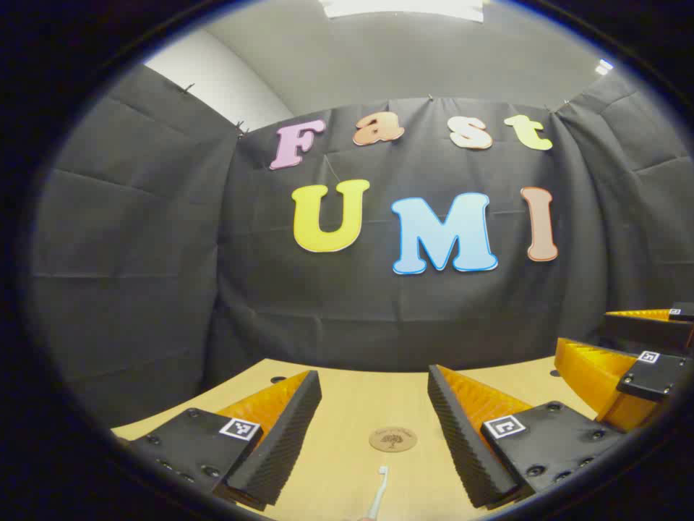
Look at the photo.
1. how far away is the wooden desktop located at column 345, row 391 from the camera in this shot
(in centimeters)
65.8cm
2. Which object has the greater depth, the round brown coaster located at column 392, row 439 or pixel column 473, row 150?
pixel column 473, row 150
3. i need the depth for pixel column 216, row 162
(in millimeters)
1145mm
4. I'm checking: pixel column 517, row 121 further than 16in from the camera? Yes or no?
yes
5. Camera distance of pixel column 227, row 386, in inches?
24.4in
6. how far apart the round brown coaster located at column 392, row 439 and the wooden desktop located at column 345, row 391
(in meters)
0.311m
